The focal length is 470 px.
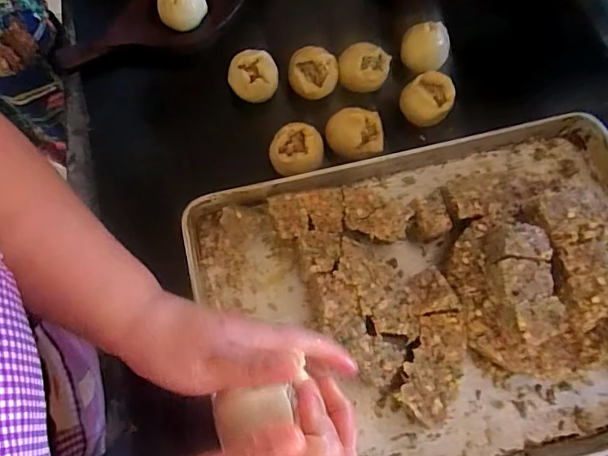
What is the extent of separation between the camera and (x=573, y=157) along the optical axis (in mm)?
714

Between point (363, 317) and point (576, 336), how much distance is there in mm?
255

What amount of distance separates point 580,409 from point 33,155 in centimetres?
66.2

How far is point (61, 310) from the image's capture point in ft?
0.992

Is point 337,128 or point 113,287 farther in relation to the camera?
point 337,128

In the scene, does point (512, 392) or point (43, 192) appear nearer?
point (43, 192)

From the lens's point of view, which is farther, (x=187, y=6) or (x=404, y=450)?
(x=187, y=6)

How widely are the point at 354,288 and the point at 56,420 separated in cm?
34.6

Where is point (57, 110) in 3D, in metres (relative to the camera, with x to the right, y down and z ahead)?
(-0.504, -0.240, 0.914)

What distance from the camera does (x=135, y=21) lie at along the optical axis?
2.368 feet

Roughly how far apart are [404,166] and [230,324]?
452 millimetres

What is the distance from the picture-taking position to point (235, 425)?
0.302m

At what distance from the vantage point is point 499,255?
1.852 ft

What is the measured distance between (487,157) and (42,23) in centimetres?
73.4

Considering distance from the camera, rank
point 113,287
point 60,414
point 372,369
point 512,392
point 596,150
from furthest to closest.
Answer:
point 596,150 → point 512,392 → point 372,369 → point 60,414 → point 113,287

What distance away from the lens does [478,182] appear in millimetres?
643

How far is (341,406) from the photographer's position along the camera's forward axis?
0.322 metres

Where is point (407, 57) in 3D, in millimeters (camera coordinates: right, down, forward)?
(159, -264, 716)

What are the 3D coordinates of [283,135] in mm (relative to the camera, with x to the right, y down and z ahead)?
(-29, -128, 636)

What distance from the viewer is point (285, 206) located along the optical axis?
0.600 meters

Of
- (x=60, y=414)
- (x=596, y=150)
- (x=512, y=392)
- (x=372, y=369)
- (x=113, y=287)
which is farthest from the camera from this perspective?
(x=596, y=150)

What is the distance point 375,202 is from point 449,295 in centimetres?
14.4

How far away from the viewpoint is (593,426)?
0.607 m
